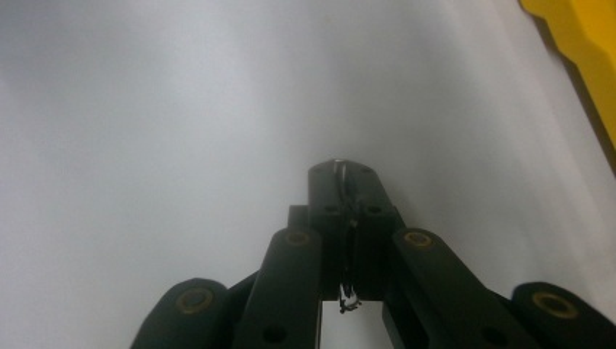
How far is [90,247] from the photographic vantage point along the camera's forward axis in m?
0.147

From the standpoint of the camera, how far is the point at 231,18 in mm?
149

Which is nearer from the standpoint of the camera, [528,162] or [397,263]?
[397,263]

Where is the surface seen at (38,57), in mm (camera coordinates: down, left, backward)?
(-55, 126, -147)

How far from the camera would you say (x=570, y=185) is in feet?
0.500

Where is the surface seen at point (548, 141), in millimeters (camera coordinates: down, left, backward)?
(-16, -117, -152)

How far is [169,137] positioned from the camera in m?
0.148

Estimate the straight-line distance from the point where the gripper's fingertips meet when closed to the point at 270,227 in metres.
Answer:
0.049

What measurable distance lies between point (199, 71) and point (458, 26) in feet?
0.412

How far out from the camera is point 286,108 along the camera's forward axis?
0.490 feet

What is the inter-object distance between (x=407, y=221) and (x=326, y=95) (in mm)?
72

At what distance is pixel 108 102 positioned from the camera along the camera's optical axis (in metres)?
0.147

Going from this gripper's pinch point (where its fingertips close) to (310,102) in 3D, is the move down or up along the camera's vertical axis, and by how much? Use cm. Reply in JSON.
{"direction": "up", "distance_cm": 4.0}

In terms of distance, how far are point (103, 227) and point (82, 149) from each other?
3.8 cm

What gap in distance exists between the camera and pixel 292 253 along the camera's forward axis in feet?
0.221

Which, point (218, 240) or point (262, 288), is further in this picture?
point (218, 240)

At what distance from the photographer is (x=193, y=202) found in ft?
0.487

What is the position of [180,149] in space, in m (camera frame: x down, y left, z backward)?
(-0.012, 0.060, -0.148)

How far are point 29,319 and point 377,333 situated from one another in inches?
6.43

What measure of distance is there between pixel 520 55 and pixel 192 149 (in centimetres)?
16.4

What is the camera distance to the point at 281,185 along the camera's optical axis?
0.490 ft

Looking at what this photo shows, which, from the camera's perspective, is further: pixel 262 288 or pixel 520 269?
pixel 520 269

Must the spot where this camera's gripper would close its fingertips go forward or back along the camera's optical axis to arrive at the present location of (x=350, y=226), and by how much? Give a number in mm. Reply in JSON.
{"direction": "back", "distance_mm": 33}

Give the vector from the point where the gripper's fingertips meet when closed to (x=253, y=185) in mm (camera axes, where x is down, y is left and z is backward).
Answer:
(-1, 34, -37)

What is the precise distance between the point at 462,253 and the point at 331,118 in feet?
0.297
